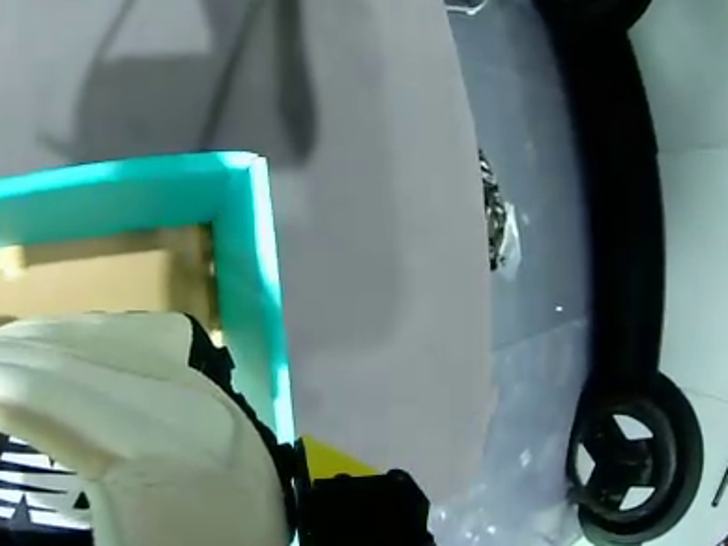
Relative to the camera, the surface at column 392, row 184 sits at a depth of 14.1 inches.
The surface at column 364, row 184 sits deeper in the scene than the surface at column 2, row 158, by 5.8 inches.
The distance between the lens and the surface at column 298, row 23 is 12.2 inches.
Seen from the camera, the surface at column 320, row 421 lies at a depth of 13.0 inches.
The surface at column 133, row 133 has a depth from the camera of 9.8 inches.
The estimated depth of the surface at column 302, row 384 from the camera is 12.7 inches.
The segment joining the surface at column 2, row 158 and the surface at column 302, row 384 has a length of 12.3 inches.
